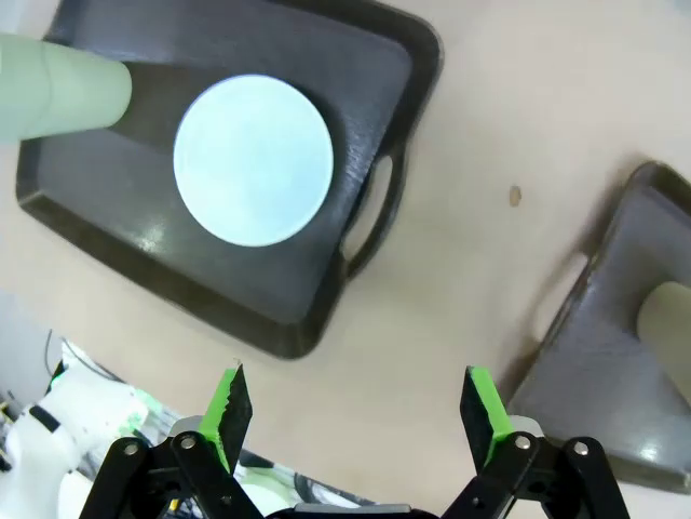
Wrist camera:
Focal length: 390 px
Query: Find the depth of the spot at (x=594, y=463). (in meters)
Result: Roughly 0.081 meters
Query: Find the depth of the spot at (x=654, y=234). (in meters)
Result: Roughly 0.263 meters
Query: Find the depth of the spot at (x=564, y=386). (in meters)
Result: Roughly 0.316 meters
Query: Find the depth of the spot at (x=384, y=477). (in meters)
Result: Roughly 0.385 meters
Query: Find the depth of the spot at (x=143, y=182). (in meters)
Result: Roughly 0.323 meters
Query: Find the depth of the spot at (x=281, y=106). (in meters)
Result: Roughly 0.235 meters
